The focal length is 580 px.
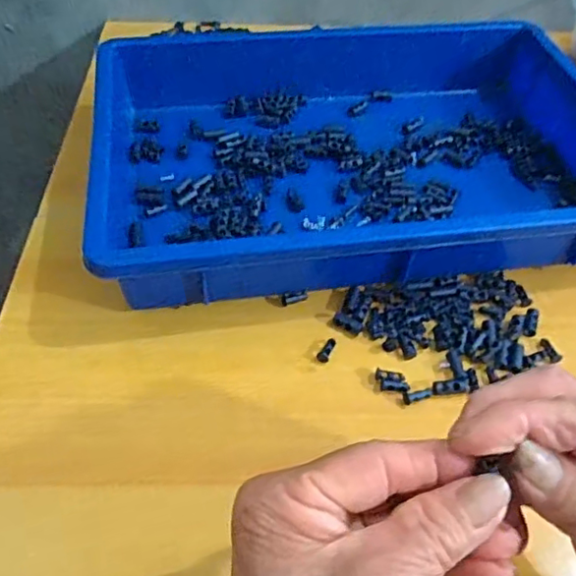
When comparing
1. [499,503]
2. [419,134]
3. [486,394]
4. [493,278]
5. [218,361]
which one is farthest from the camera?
[419,134]

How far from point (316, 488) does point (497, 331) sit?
20.6cm

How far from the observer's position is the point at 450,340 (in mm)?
349

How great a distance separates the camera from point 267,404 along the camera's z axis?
32.1 cm

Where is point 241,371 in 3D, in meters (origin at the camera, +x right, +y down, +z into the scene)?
(-0.027, 0.048, 0.334)

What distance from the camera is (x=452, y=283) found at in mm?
379

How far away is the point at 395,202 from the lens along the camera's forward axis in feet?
1.380

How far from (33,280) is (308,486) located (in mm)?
261

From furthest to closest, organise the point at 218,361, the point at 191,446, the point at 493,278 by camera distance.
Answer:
the point at 493,278
the point at 218,361
the point at 191,446

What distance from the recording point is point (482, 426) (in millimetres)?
192

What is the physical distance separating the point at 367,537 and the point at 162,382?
0.178 m

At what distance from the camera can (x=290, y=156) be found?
0.450 metres

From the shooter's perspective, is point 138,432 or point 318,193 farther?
point 318,193

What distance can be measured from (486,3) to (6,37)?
50.0 centimetres

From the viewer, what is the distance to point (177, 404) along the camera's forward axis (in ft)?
1.054

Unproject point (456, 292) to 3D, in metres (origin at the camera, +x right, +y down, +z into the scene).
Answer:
(0.108, 0.003, 0.374)

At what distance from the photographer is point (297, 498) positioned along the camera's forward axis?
0.189m

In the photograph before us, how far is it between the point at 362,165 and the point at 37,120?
40.8 centimetres

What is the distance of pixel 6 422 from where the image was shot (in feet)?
1.015

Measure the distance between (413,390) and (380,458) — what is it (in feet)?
0.457

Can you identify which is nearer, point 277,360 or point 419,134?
point 277,360

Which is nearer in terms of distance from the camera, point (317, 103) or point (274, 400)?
point (274, 400)

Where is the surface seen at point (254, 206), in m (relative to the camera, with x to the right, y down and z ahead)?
(-0.024, -0.057, 0.411)
